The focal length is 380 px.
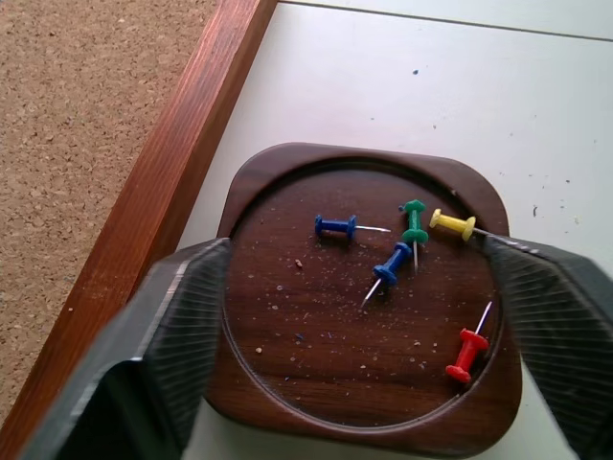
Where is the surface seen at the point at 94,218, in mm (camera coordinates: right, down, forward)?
(-65, -4, 118)

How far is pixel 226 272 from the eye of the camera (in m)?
0.104

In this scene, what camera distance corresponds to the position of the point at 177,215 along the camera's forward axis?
0.122 metres

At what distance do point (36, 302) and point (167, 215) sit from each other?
1.73 inches

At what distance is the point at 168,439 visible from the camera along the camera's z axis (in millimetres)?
63

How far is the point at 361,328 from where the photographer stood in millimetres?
111

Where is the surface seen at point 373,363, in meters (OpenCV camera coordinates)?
(0.020, 0.037, 0.106)

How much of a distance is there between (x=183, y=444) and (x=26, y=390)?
0.061 m

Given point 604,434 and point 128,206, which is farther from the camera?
point 128,206

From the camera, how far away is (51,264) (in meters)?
0.112

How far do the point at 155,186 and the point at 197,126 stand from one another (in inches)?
1.04

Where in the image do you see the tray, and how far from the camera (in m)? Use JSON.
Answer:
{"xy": [288, 384], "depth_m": 0.103}

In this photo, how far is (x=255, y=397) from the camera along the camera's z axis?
9.7 centimetres

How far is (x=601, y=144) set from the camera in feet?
0.453

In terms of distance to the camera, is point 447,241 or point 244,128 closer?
point 447,241

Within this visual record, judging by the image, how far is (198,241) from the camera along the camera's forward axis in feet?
0.404

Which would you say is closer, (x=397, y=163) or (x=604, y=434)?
(x=604, y=434)

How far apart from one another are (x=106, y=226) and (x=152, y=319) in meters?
0.065
